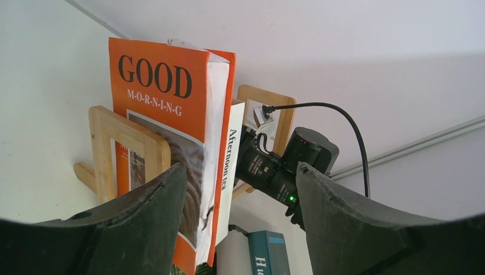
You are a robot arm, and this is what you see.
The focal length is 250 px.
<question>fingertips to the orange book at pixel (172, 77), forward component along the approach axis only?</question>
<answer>Close to 11.0 cm.</answer>
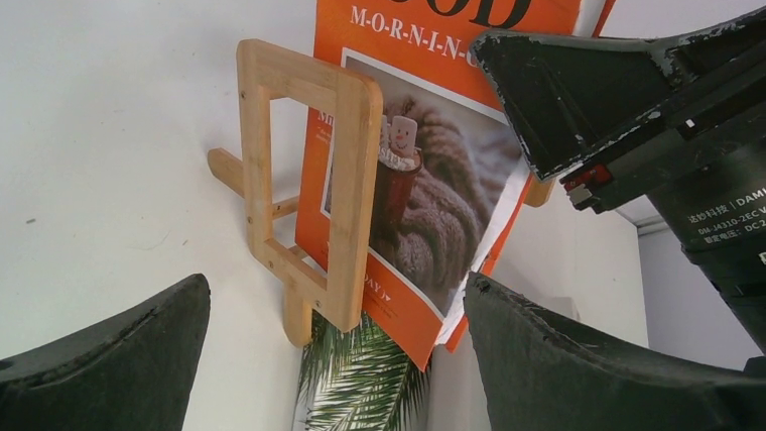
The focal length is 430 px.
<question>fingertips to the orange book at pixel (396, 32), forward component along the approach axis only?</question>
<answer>Close to 16.7 cm.</answer>
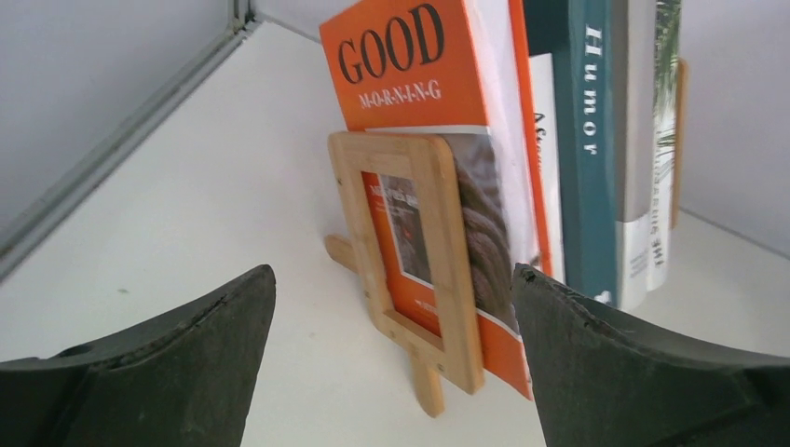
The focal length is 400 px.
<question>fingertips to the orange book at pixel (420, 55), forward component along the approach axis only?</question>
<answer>Close to 14.1 cm.</answer>
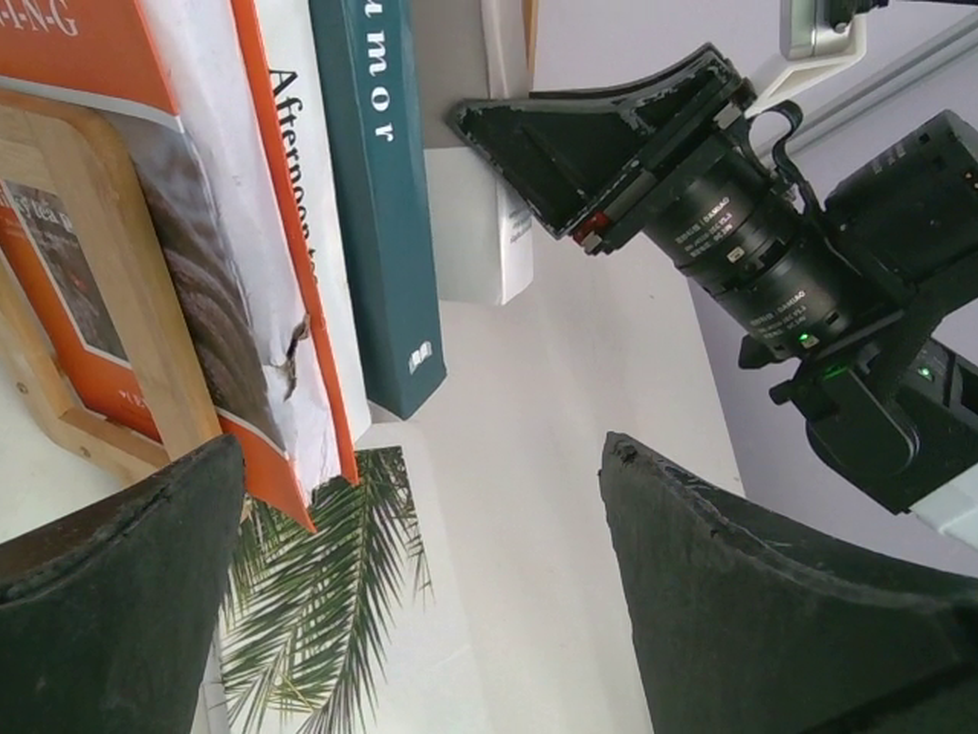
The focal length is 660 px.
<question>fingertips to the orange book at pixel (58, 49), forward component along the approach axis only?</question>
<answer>Close to 11.8 cm.</answer>
